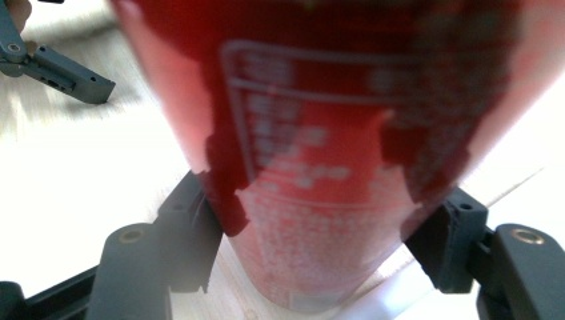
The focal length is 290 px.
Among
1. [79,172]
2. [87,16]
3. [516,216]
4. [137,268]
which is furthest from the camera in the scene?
[87,16]

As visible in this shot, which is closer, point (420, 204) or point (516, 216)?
point (420, 204)

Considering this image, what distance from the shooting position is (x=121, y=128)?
181 mm

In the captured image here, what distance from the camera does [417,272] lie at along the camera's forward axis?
0.406 ft

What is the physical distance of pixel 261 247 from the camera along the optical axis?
0.07 m

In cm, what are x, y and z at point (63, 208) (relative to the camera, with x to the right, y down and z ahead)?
(-11.4, 2.6, 15.0)

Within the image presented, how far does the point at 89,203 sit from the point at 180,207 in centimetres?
11.0

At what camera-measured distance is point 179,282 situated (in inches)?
2.90

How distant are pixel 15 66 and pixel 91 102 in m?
0.04

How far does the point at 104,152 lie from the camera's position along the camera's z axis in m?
0.17

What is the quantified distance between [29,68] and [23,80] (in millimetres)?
71

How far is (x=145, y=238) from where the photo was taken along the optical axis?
0.06 m

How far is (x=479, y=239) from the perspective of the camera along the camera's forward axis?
71mm

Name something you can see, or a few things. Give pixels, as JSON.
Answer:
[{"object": "can", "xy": [320, 166]}]

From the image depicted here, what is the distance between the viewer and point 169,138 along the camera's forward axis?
0.578 feet

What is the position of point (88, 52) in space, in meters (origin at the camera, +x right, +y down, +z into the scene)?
(-0.154, -0.085, 0.228)

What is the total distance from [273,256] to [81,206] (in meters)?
0.13

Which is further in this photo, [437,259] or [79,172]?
[79,172]
